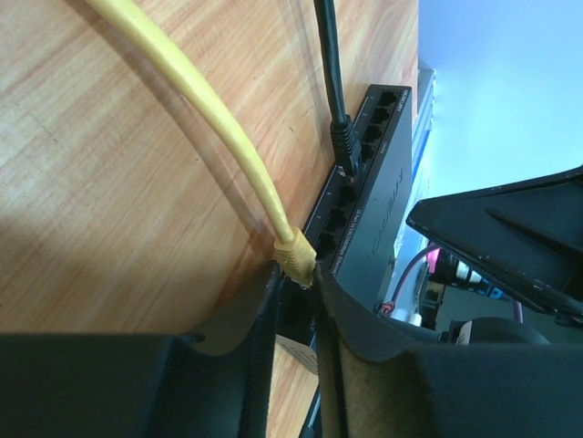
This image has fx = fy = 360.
Q1. Need the farther of the black plug at column 343, row 141 and the surface at column 189, row 76 from the camera. Reply in plain English.
A1. The black plug at column 343, row 141, it's more distant.

Q2. Find the real distance, not the image one, between the yellow plug at column 296, row 257 and the black plug at column 343, row 141. (Unit: meters) Round it. Reply in plain English.
A2. About 0.06 m apart.

Q3. Now determine: the surface at column 424, row 155 or the yellow plug at column 296, row 257, which is farther from the camera? Reply in plain English.
A3. The surface at column 424, row 155 is the farther one.

Q4. is the camera less than 0.02 m away from the surface at column 99, row 370
Write 1 for yes and 0 for no.
A4. 0

